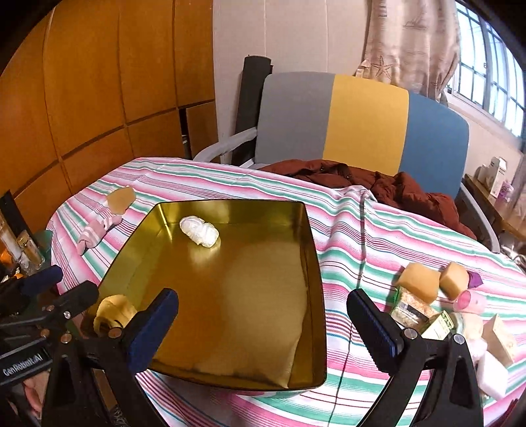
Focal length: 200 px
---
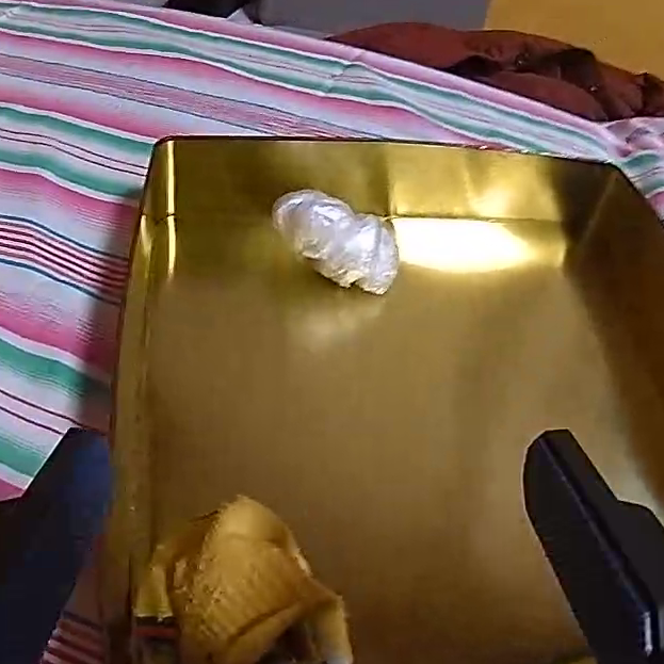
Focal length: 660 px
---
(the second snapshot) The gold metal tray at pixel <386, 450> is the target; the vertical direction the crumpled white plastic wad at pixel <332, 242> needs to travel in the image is down.
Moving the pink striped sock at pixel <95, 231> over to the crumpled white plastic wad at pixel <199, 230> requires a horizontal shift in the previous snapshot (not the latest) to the right.
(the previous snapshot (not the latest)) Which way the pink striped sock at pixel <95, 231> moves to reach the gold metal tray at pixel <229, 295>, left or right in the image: right.
